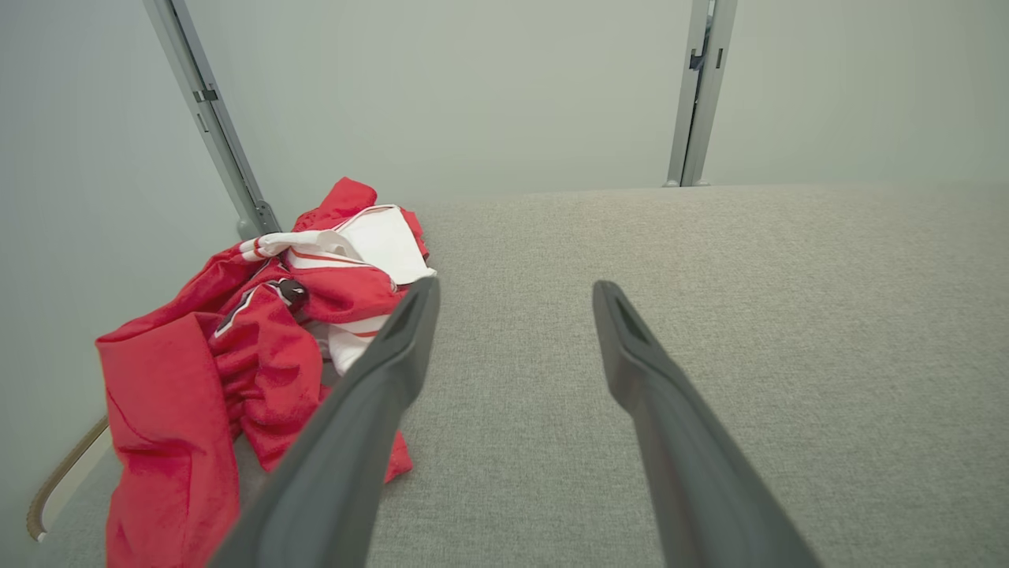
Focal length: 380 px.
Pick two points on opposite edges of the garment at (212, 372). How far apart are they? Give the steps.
Physical size ≈ 31.9 cm
Edges: (110, 503), (360, 184)
Size in pixels = √((360 − 110)² + (503 − 184)²) = 405 px
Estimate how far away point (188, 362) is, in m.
0.214
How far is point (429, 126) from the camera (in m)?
0.821
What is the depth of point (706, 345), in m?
0.266
